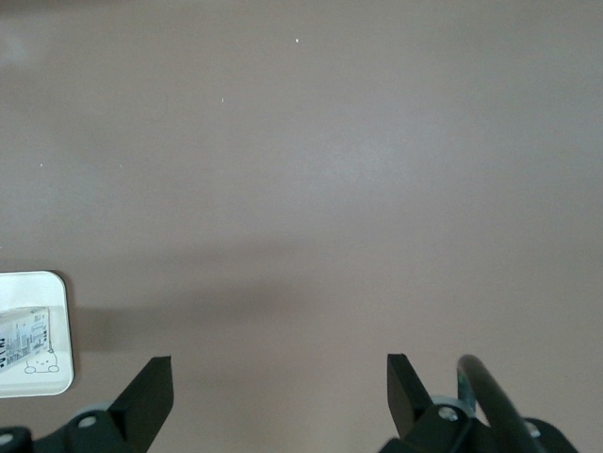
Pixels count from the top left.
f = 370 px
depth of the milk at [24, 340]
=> 0.567 m
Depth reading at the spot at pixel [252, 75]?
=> 0.595 m
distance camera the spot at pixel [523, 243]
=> 0.621 m
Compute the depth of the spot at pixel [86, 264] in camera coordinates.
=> 0.622 m
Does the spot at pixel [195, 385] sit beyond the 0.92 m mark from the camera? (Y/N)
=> N
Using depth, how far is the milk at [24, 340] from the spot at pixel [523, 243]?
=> 0.831 m
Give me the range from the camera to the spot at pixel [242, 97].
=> 0.598 m
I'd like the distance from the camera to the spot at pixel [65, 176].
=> 0.609 m
